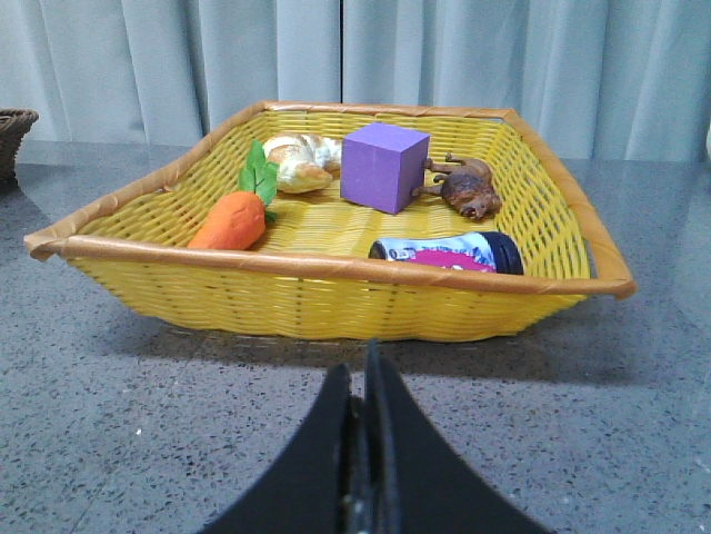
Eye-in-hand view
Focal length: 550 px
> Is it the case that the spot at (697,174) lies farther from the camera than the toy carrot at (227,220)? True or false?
true
